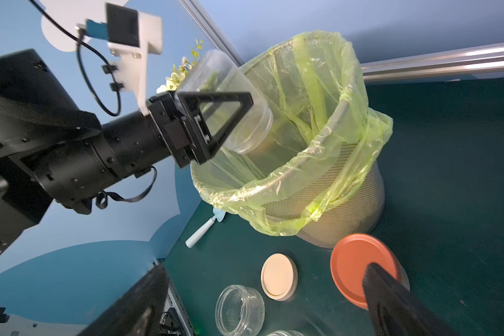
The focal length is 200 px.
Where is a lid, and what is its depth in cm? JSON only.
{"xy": [360, 249], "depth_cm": 27.7}
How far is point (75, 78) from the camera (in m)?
0.529
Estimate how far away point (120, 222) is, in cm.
66.1
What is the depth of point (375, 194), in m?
0.332
